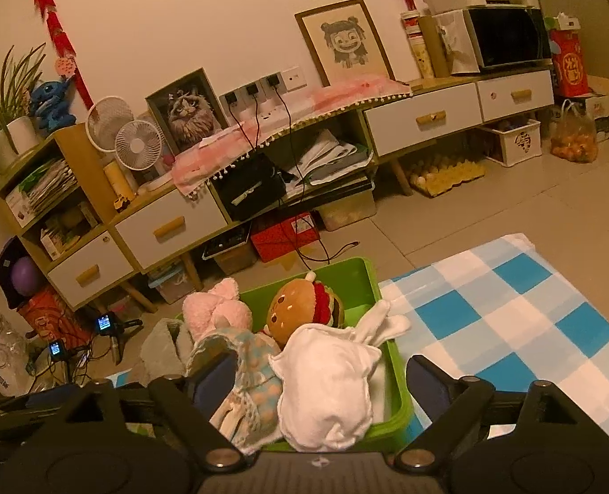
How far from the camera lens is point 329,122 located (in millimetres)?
1120

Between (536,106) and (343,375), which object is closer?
(343,375)

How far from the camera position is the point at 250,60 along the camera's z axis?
3.637 ft

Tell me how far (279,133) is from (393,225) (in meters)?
0.478

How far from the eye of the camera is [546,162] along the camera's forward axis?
1.080m

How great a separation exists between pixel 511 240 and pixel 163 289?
1.152 m

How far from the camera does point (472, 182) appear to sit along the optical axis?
3.728 feet

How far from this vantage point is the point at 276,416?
0.202 metres

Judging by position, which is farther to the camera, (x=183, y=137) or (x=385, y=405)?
(x=183, y=137)

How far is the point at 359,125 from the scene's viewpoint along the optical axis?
103.2 cm

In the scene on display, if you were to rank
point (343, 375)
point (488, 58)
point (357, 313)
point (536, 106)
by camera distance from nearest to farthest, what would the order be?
point (343, 375)
point (357, 313)
point (488, 58)
point (536, 106)

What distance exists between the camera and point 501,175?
111.0cm

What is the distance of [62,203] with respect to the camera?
1052 millimetres

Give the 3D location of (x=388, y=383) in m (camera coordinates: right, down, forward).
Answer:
(0.066, 0.107, 0.240)

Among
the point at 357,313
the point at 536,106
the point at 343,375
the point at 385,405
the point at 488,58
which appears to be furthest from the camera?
the point at 536,106

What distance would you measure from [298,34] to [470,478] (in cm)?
136.3

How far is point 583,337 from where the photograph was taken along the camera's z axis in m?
0.219

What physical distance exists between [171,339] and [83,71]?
1.283 metres

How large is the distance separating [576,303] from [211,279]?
3.812ft

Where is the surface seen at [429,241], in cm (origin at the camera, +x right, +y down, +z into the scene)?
(37.2, -2.3, 94.8)

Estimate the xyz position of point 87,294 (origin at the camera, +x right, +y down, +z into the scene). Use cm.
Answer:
(-84.1, 16.0, 107.8)

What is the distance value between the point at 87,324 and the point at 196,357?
1.450 meters
